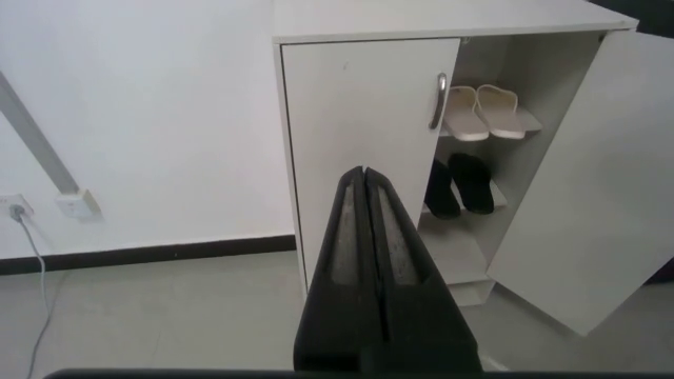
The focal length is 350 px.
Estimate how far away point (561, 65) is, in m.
0.580
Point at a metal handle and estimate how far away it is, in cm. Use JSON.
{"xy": [443, 87], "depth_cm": 47.6}
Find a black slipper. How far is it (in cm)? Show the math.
Location: (471, 175)
Edges: (458, 189), (490, 175)
Size in pixels = √((490 − 458)² + (189 − 175)²) = 35 px
Actual size ≈ 8.5 cm
Distance = focal length × actual size / size in pixels = 350 × 8.5 / 35 = 85.0 cm
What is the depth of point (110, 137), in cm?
76.3
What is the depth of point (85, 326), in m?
0.899
